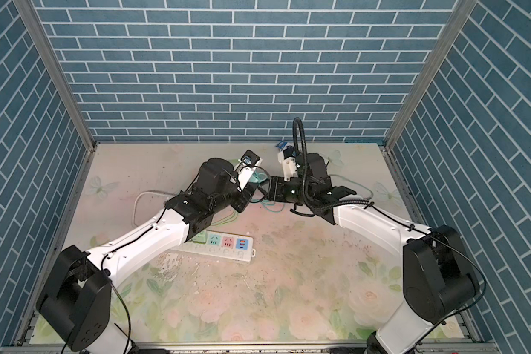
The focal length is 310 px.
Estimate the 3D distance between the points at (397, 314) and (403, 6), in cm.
81.1
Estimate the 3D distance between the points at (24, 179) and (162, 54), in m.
0.542
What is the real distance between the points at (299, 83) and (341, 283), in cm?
65.0
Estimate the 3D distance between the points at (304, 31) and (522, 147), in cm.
61.0
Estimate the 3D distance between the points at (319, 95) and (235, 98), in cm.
29.9
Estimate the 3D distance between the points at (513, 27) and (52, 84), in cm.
128.0
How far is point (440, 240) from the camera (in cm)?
51.4
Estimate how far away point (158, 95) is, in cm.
110.9
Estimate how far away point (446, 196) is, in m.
0.950
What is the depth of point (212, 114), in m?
1.181
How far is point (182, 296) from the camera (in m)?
0.864
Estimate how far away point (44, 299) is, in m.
0.462
